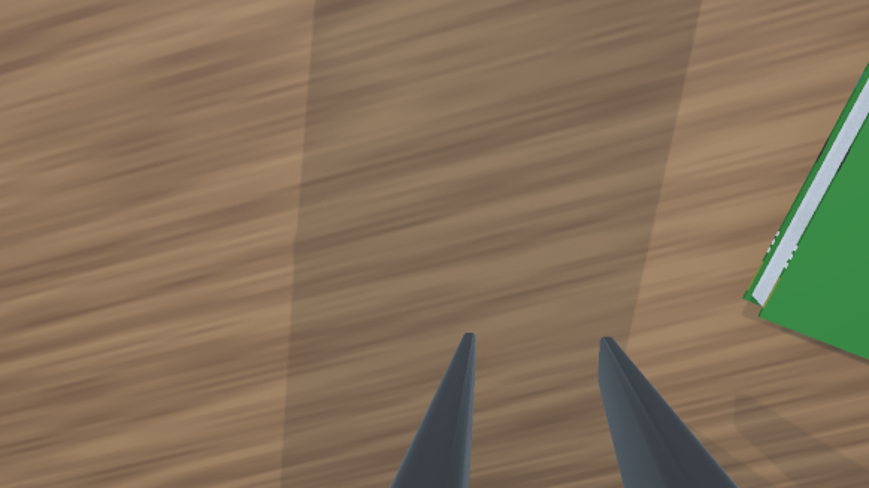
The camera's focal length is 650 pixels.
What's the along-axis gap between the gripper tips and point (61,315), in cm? 4.3 cm
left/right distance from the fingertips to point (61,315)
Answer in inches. 5.2 in left
